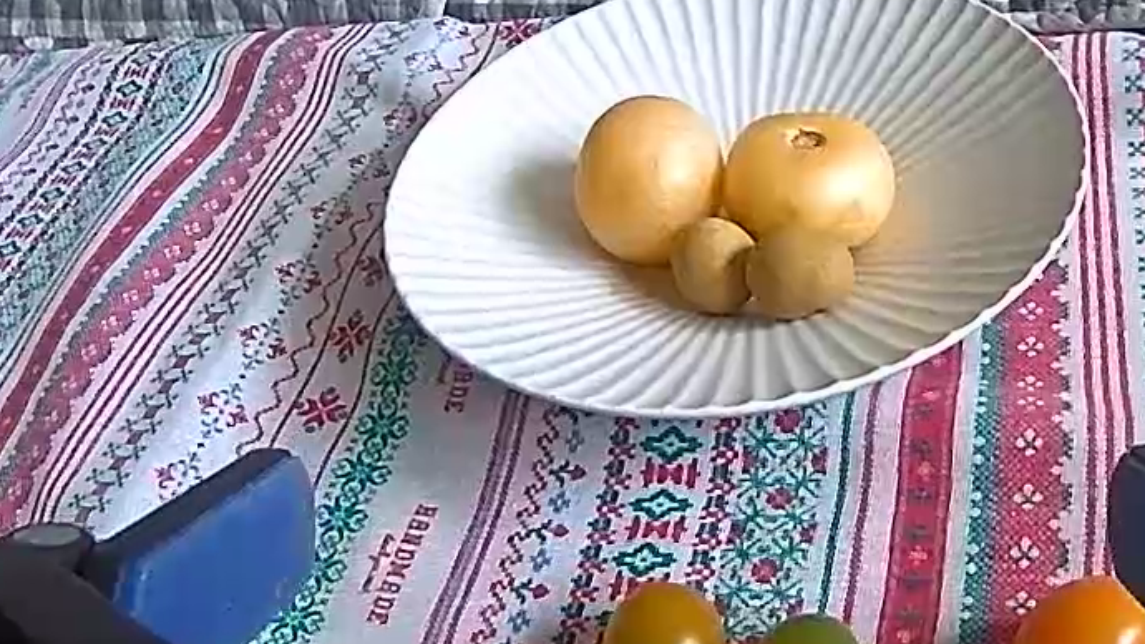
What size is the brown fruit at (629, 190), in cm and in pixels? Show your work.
Real size ≈ 4.8 cm
Edge pixels: (589, 233), (701, 117)
Size in pixels = sqrt((701 - 589)^2 + (233 - 117)^2) = 161 px
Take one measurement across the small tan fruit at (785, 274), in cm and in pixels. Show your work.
Real size ≈ 2.9 cm
Edge pixels: (749, 282), (851, 260)
Size in pixels = sqrt((851 - 749)^2 + (282 - 260)^2) = 104 px
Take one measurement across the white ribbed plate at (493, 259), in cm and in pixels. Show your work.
Real size ≈ 20.8 cm
Edge pixels: (387, 259), (1083, 126)
Size in pixels = sqrt((1083 - 387)^2 + (259 - 126)^2) = 709 px
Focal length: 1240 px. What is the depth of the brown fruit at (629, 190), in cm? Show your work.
Distance = focal length * real size / size in pixels = 1240 * 4.8 / 161 = 37.0 cm
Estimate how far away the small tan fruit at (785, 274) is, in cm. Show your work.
Distance = focal length * real size / size in pixels = 1240 * 2.9 / 104 = 34.6 cm
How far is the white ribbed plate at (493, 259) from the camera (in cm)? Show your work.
Distance = focal length * real size / size in pixels = 1240 * 20.8 / 709 = 36.4 cm
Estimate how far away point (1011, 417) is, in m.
0.309
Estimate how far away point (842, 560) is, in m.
0.295
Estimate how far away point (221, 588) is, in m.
0.100
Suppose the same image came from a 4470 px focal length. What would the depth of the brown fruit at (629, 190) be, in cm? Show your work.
Distance = focal length * real size / size in pixels = 4470 * 4.8 / 161 = 133.3 cm
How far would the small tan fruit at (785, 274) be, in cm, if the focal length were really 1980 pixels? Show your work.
Distance = focal length * real size / size in pixels = 1980 * 2.9 / 104 = 55.2 cm
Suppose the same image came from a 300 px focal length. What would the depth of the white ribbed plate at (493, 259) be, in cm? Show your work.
Distance = focal length * real size / size in pixels = 300 * 20.8 / 709 = 8.8 cm
